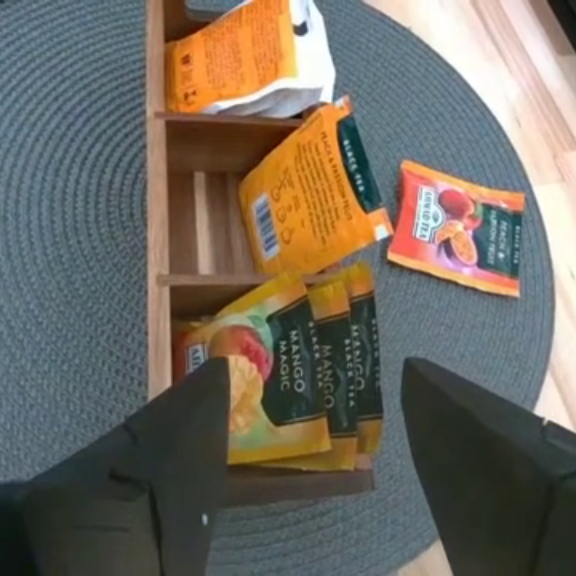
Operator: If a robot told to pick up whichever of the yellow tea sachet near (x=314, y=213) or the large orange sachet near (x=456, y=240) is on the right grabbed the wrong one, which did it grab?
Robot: The yellow tea sachet.
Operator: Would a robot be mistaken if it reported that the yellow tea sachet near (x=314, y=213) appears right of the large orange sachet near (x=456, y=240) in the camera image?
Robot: Yes.
